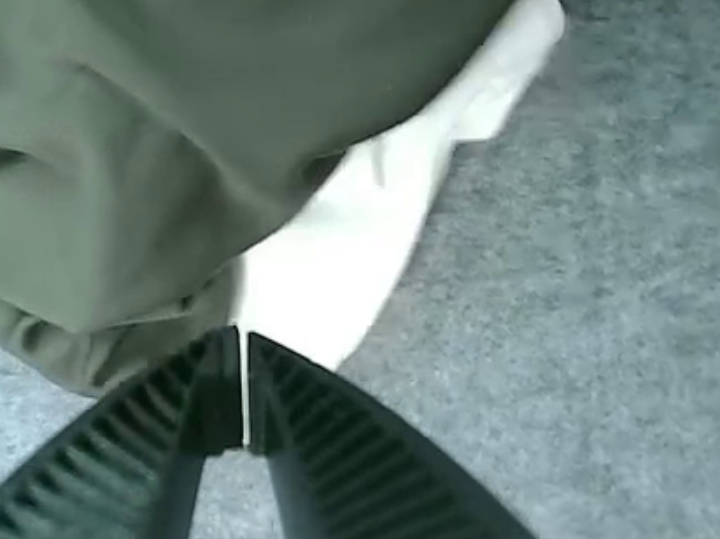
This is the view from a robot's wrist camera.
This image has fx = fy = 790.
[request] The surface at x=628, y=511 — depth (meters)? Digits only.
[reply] 0.266
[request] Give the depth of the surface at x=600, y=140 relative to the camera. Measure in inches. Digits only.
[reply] 9.7
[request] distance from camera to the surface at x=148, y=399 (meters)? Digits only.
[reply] 0.110
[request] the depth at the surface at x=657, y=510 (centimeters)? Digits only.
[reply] 26.4
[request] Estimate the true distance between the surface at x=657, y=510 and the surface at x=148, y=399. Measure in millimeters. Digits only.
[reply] 204
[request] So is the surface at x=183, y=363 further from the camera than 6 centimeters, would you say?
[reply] yes
